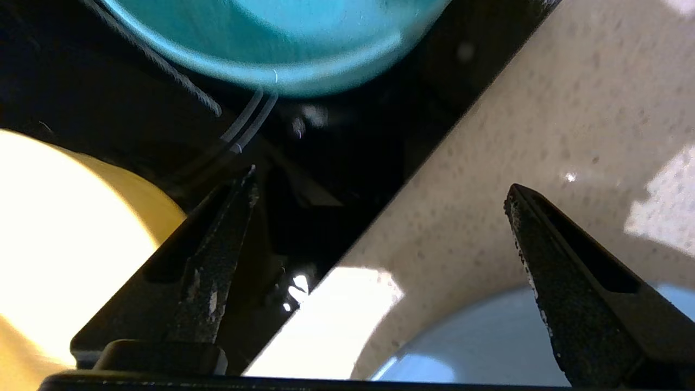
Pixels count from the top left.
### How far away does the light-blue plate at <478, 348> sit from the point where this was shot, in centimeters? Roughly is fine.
about 14cm

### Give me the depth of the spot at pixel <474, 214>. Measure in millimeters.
about 144mm

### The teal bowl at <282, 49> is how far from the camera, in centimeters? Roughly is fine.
about 14cm

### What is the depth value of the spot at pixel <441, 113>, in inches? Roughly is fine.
about 5in

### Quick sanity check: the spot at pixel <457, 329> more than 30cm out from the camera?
no

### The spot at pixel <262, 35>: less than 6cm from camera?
no

